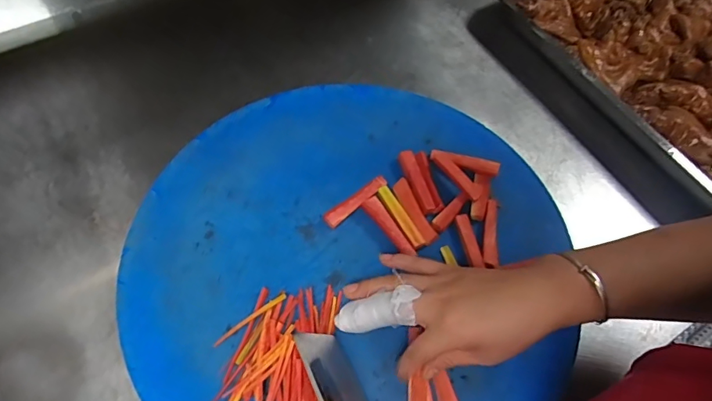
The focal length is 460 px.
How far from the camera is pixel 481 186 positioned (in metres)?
0.47

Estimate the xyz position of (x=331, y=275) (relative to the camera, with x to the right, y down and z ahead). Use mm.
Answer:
(-23, 68, 425)

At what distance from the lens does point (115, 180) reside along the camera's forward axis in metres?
0.55

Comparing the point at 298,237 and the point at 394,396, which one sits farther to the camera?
the point at 298,237

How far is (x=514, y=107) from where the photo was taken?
644 millimetres

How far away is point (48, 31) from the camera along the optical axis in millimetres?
715

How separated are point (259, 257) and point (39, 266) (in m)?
0.26

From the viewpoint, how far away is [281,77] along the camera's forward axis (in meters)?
0.64

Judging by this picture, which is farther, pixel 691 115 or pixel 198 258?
pixel 691 115

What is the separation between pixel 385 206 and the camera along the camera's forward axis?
448 mm

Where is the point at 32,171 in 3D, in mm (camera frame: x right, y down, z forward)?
(-390, -35, 559)

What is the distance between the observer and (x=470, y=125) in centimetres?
51.9

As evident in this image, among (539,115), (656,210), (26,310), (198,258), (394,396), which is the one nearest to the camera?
(394,396)

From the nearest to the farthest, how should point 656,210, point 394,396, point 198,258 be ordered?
point 394,396, point 198,258, point 656,210

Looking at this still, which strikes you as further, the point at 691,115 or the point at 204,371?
the point at 691,115

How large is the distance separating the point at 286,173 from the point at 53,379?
0.30 metres

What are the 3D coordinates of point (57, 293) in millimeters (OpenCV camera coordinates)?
(-313, 97, 486)

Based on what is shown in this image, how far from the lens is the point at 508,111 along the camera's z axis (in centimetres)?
63.8

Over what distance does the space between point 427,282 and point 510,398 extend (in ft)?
0.39

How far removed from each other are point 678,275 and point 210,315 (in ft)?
1.21

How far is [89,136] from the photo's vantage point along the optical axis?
23.12 inches

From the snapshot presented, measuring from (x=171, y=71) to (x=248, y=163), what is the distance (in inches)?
11.15

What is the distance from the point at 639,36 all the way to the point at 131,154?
0.72m
